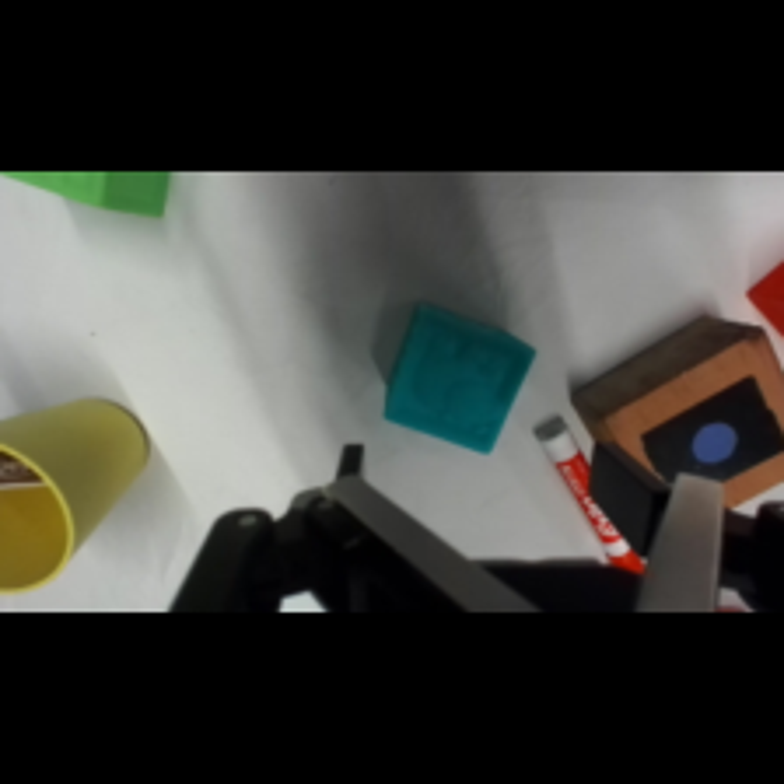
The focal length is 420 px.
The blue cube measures 2.4 inches across.
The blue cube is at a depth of 7.8 inches.
